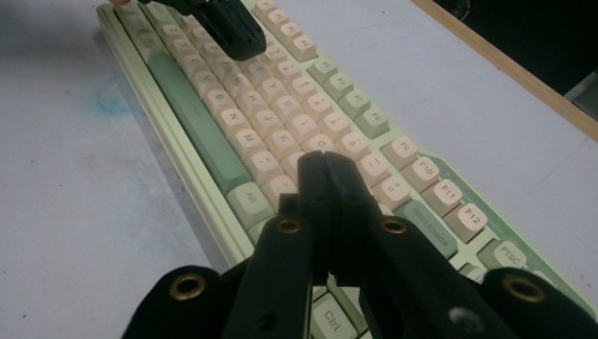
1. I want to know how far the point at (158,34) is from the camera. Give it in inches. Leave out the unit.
9.0
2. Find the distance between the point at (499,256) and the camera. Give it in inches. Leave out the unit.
6.5
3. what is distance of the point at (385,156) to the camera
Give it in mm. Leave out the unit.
199
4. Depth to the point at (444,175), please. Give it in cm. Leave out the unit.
19.9
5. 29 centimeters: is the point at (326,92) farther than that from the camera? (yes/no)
no
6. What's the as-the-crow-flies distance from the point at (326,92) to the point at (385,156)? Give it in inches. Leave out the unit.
2.5
